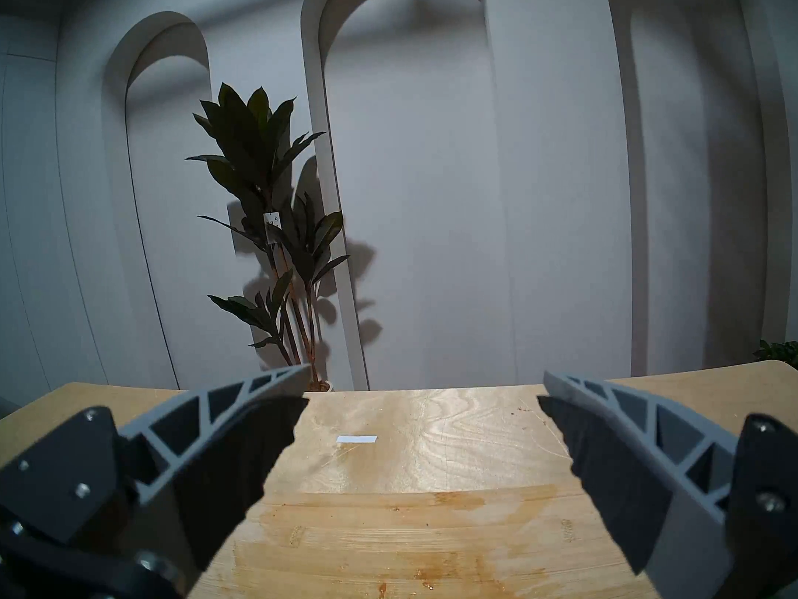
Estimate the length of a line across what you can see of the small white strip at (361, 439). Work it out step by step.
Real size ~ 4.4 cm
Edges: (336, 439), (376, 439)
Size in the image = 376 - 336 = 40 px
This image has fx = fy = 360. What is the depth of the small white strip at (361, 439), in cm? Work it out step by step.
Distance = focal length * real size / size in the image = 360 * 4.4 / 40 = 39.6 cm
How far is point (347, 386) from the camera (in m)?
1.79
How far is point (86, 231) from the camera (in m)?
1.78
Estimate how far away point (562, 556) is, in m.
0.20
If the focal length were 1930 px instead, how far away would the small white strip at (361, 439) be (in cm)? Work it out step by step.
Distance = focal length * real size / size in the image = 1930 * 4.4 / 40 = 212.3 cm
